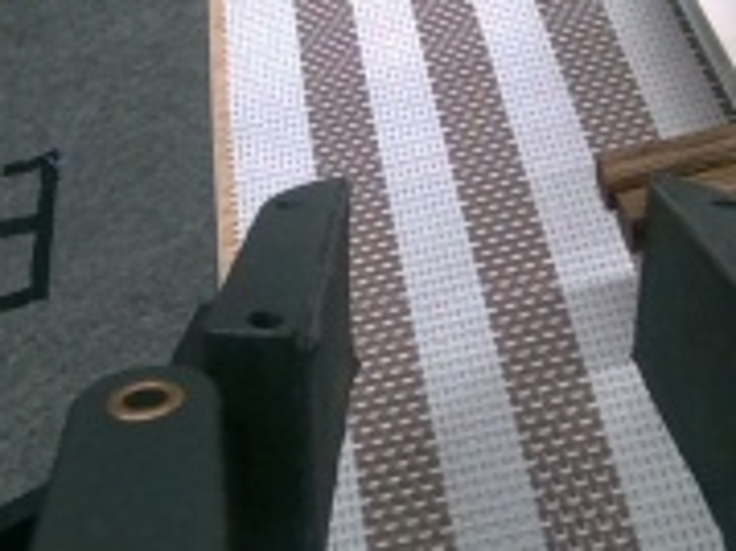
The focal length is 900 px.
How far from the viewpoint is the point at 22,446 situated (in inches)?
32.91

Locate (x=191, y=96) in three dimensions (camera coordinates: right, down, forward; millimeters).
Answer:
(-201, -206, 1016)

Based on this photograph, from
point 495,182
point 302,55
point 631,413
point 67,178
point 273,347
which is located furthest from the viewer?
point 67,178

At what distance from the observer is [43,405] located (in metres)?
0.852

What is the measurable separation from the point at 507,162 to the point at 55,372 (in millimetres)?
798

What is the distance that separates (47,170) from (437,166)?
36.84 inches

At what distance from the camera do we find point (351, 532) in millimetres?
120

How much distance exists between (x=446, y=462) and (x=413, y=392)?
11 millimetres

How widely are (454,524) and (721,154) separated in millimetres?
57

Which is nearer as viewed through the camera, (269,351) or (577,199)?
(269,351)

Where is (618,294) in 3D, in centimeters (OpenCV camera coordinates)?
(3.6, 0.3, 12.8)

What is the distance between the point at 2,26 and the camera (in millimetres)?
1151

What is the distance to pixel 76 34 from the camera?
1113mm

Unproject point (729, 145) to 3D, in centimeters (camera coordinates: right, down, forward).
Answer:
(4.0, -1.4, 9.7)

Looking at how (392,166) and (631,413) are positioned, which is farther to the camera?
(392,166)

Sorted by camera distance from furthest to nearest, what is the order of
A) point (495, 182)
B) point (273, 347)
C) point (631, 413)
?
point (495, 182)
point (631, 413)
point (273, 347)

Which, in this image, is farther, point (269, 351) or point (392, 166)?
point (392, 166)

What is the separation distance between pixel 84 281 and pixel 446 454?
84.5 centimetres

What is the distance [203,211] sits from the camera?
0.926 meters

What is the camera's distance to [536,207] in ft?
0.456

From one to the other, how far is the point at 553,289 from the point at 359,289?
0.029m

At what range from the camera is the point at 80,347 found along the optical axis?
2.874ft

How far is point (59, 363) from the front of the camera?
0.870m
